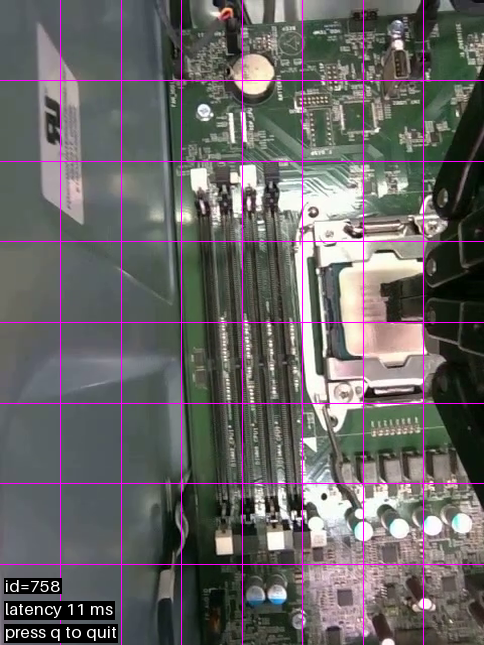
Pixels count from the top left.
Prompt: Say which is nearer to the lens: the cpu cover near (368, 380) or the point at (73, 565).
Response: the point at (73, 565)

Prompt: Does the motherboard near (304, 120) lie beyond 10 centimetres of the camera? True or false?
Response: true

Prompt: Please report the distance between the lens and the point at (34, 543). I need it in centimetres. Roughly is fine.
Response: 6 centimetres

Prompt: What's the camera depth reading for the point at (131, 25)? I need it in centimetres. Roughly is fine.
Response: 13 centimetres

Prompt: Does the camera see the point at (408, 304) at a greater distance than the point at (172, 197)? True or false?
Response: false

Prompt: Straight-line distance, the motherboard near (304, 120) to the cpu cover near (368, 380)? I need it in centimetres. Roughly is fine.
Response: 12 centimetres

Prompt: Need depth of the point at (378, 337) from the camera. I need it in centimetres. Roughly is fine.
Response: 17 centimetres

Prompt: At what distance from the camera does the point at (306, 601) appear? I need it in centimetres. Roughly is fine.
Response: 17 centimetres

